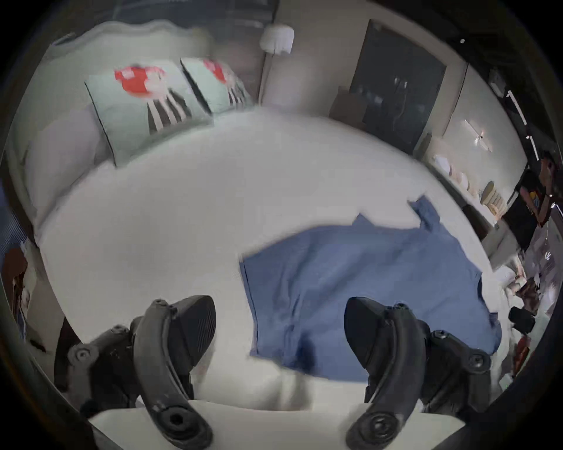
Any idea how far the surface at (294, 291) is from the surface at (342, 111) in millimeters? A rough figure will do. 1967
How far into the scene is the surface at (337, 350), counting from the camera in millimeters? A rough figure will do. 140
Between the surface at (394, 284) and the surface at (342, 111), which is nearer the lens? surface at (394, 284)
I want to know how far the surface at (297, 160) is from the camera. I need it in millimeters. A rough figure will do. 428
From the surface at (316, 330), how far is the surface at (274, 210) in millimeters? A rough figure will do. 191
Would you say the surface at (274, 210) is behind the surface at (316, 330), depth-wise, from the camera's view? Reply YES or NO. YES
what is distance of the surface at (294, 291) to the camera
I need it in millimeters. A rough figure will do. 182
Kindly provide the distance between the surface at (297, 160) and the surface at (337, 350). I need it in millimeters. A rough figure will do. 425
